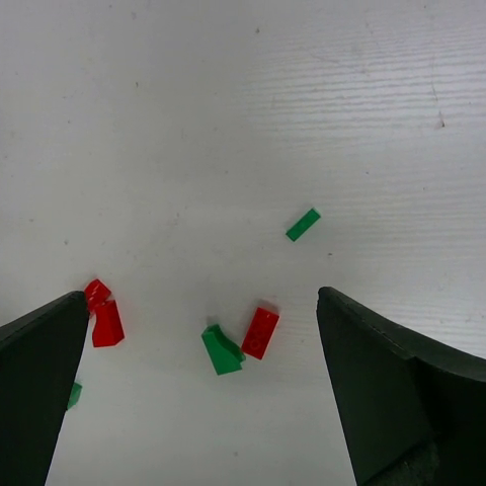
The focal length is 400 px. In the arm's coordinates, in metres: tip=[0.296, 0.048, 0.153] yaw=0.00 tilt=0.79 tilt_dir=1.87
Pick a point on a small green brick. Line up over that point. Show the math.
Small green brick: at (311, 217)
Where the gripper would land: (262, 251)
Gap right in the image ~ 0.032 m
Gap up in the image ~ 0.024 m
Image right, in the arm's axes = (cos(yaw), sin(yaw)) = (cos(0.00), sin(0.00)) = (1.000, 0.000)
Image up, in the arm's axes = (-sin(yaw), cos(yaw)) = (0.000, 1.000)
Move = gap right * image right + gap up * image up = 0.032 * (1.000, 0.000) + 0.024 * (0.000, 1.000) = (0.032, 0.024) m
New position = tip + move = (0.296, 0.048) + (0.032, 0.024) = (0.328, 0.072) m
Length of the move = sqrt(0.032**2 + 0.024**2) = 0.040 m
Already lined up (within 0.02 m)? 0.040 >= 0.02, so no
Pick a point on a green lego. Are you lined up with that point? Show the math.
Green lego: at (226, 354)
Where the gripper would land: (262, 251)
Gap right in the image ~ -0.023 m
Gap up in the image ~ -0.071 m
Image right, in the arm's axes = (cos(yaw), sin(yaw)) = (cos(0.00), sin(0.00)) = (1.000, 0.000)
Image up, in the arm's axes = (-sin(yaw), cos(yaw)) = (0.000, 1.000)
Move = gap right * image right + gap up * image up = -0.023 * (1.000, 0.000) + (-0.071) * (0.000, 1.000) = (-0.023, -0.071) m
New position = tip + move = (0.296, 0.048) + (-0.023, -0.071) = (0.273, -0.023) m
Length of the move = sqrt((-0.023)**2 + (-0.071)**2) = 0.075 m
Lined up (within 0.02 m)? 0.075 >= 0.02, so no
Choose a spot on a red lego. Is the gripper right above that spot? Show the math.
Red lego: at (264, 323)
Where the gripper would land: (262, 251)
Gap right in the image ~ 0.003 m
Gap up in the image ~ -0.047 m
Image right, in the arm's axes = (cos(yaw), sin(yaw)) = (cos(0.00), sin(0.00)) = (1.000, 0.000)
Image up, in the arm's axes = (-sin(yaw), cos(yaw)) = (0.000, 1.000)
Move = gap right * image right + gap up * image up = 0.003 * (1.000, 0.000) + (-0.047) * (0.000, 1.000) = (0.003, -0.047) m
New position = tip + move = (0.296, 0.048) + (0.003, -0.047) = (0.299, 0.001) m
Length of the move = sqrt(0.003**2 + (-0.047)**2) = 0.047 m
Lined up (within 0.02 m)? 0.047 >= 0.02, so no
